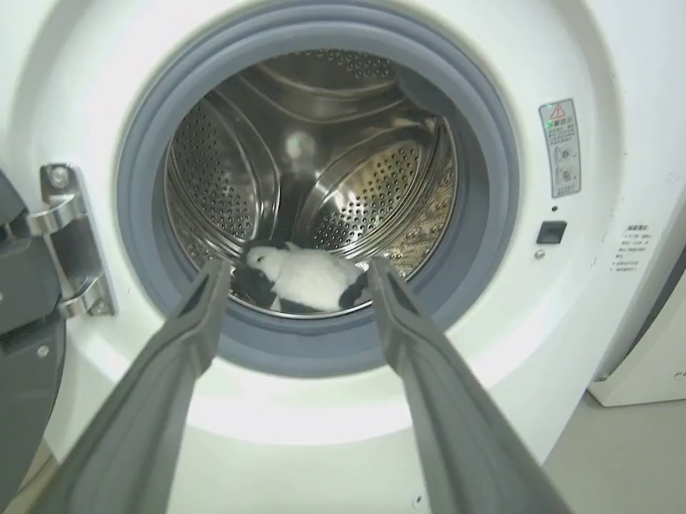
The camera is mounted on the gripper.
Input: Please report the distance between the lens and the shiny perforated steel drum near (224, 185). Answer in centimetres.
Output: ~64.3 centimetres.
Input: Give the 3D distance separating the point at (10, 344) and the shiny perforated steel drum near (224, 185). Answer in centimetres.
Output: ~46.2 centimetres.
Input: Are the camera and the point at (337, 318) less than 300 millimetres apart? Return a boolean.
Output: False
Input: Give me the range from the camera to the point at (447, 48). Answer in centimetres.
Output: ~24.6 centimetres.
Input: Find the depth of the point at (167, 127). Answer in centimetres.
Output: ~24.2 centimetres.
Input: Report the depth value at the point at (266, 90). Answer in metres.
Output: ~0.591 metres.
